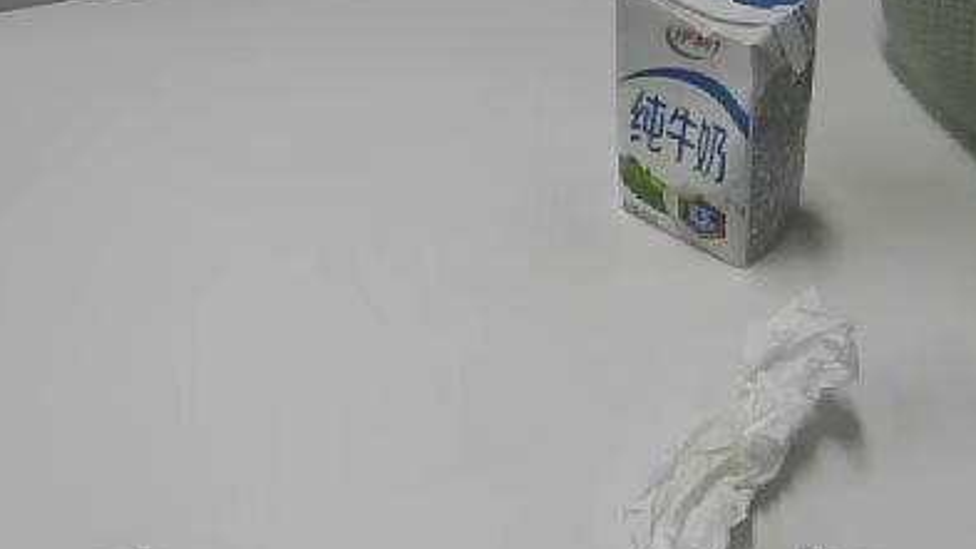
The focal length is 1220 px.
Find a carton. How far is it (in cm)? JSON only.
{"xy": [716, 120], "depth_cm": 42.7}
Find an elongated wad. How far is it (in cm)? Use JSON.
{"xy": [743, 443], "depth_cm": 38.8}
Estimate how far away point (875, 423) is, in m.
0.41
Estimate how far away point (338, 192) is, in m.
0.54
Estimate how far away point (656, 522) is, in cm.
38.9
